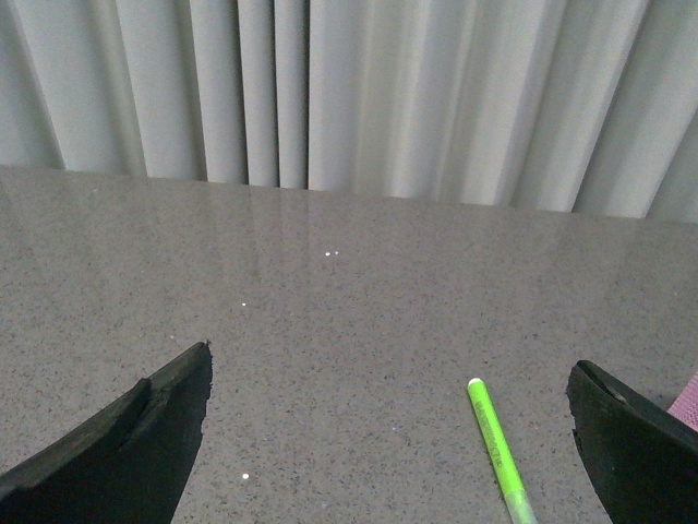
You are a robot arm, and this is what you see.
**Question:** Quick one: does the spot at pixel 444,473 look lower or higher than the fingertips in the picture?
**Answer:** Lower.

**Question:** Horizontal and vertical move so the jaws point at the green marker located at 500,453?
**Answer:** Right 10.1cm, down 20.3cm.

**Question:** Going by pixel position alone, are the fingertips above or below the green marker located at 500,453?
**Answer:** Above.

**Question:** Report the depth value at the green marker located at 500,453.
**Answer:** 31.3cm.

